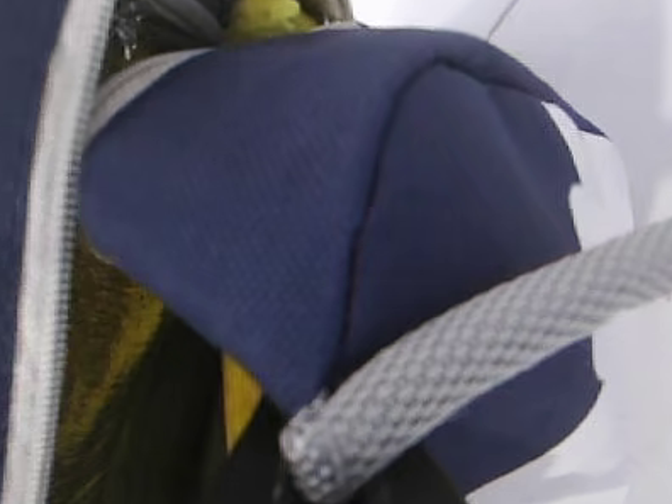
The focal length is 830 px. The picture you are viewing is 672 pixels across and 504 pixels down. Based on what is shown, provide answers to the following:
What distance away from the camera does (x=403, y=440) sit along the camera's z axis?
0.300ft

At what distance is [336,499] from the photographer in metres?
0.091

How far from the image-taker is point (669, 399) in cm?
31.9

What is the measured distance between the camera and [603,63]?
1.089ft

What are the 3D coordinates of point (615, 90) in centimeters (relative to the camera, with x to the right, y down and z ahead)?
(10.9, -6.3, 32.9)

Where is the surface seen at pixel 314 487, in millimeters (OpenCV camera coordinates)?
(-2, 26, 91)

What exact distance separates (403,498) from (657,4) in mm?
296

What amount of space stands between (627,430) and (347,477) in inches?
10.32

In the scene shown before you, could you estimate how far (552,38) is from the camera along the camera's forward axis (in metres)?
0.339

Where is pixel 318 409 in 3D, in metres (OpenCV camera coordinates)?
(-0.002, 0.018, 0.094)

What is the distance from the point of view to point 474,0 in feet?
1.153

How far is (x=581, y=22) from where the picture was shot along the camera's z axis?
33.6 centimetres

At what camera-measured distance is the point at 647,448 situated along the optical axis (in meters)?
0.321

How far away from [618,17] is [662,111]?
0.137 feet

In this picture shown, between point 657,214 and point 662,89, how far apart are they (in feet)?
0.159

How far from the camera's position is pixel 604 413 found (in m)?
0.328
